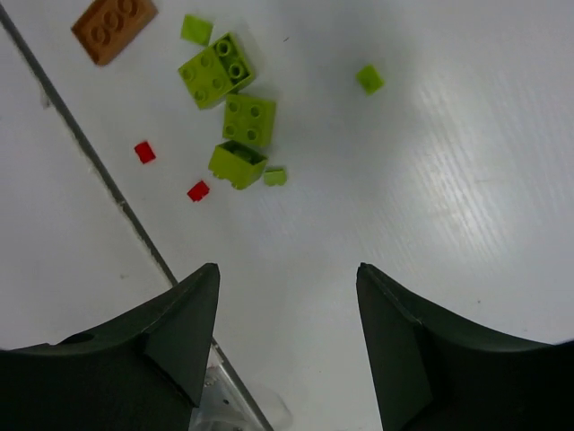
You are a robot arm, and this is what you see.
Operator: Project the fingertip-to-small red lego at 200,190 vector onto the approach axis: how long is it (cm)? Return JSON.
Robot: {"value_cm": 12.7}
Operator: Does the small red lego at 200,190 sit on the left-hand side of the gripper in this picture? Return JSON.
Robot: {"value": true}
